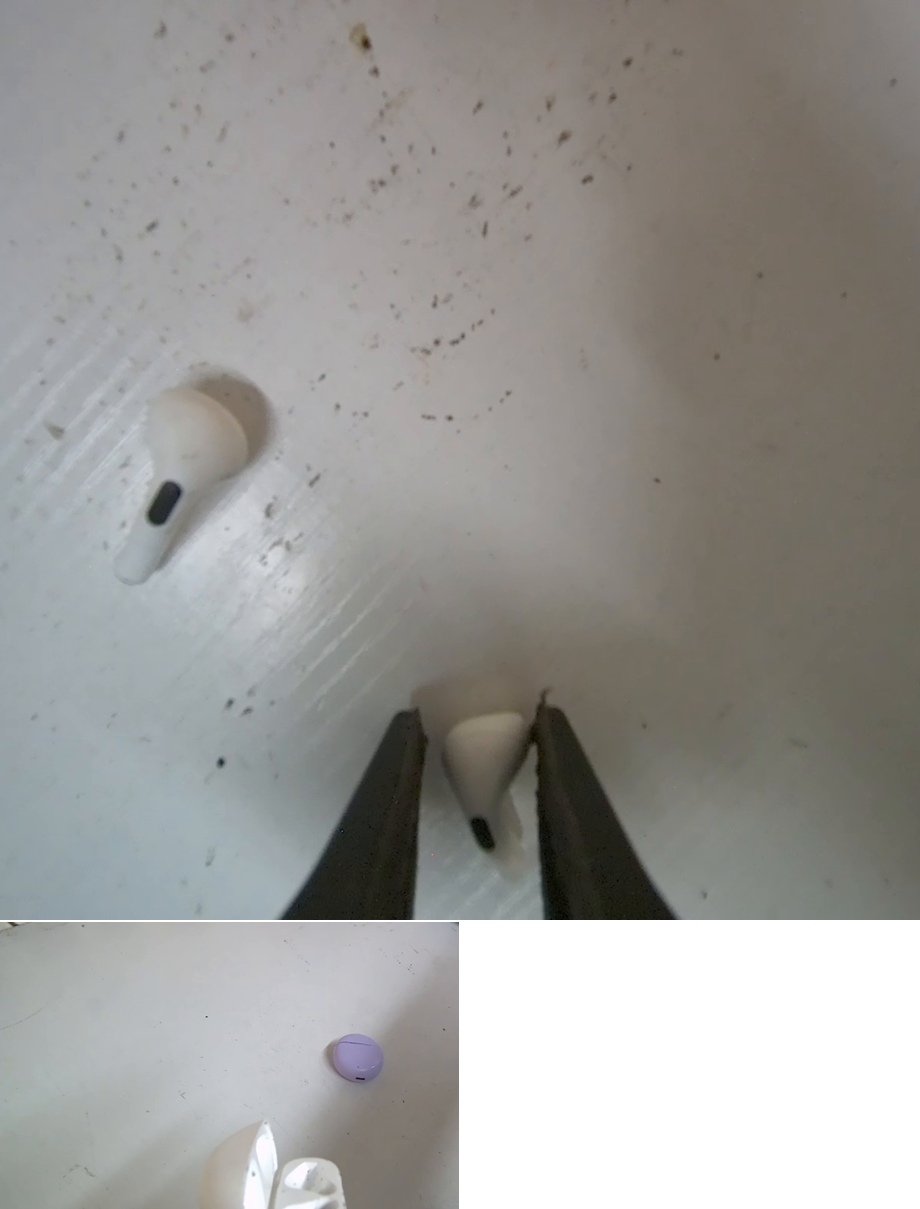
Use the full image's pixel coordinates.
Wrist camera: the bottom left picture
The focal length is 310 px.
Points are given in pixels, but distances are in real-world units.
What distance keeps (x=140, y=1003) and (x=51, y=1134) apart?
0.469 ft

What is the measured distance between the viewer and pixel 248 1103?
27.0 cm

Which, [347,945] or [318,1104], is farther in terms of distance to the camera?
[347,945]

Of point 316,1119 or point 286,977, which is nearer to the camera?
point 316,1119

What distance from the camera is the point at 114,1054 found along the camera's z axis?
0.313m

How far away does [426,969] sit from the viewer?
1.241 ft

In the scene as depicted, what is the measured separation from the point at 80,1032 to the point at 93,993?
0.053 metres

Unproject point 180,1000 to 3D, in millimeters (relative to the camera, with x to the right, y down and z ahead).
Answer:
(-47, -63, 355)

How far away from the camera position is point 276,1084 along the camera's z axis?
27.9 centimetres

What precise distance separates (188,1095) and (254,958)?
0.675 feet

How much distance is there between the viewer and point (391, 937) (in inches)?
16.87

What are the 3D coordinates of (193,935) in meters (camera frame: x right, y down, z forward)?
(-0.041, -0.157, 0.434)

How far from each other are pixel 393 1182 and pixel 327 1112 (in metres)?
0.076

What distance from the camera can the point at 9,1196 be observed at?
0.241 meters

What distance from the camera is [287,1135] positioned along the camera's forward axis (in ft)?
0.812

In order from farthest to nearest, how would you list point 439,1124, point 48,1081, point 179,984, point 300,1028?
1. point 179,984
2. point 300,1028
3. point 48,1081
4. point 439,1124

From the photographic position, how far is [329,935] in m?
0.433
